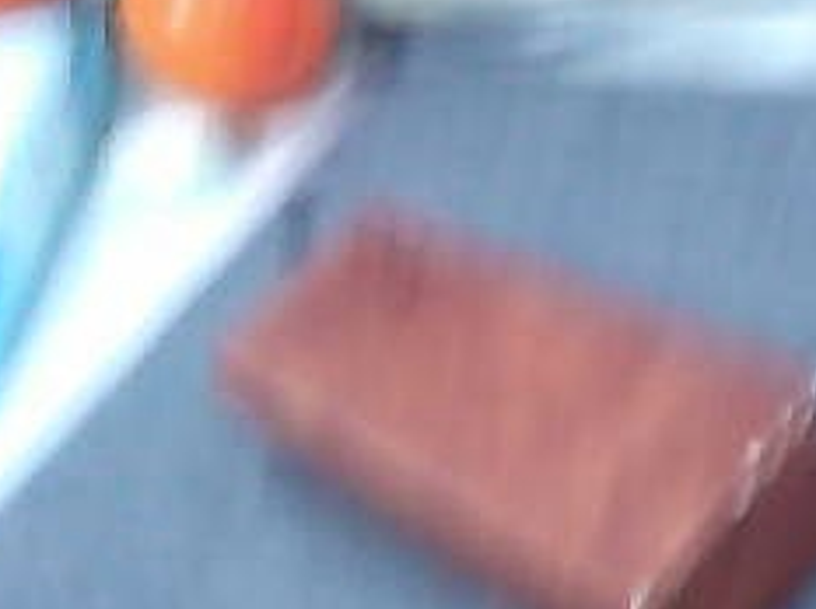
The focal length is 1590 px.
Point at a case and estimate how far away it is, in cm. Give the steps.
Position in the image: (548, 435)
Edges: (460, 563), (633, 299)
Apparent size = sqrt((633 - 460)^2 + (563 - 299)^2) = 316 px
Real size: about 6.7 cm
Distance from the camera = focal length * real size / apparent size = 1590 * 6.7 / 316 = 33.7 cm
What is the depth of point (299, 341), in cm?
38.3
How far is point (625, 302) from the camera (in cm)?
39.9
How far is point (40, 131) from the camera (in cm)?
56.5
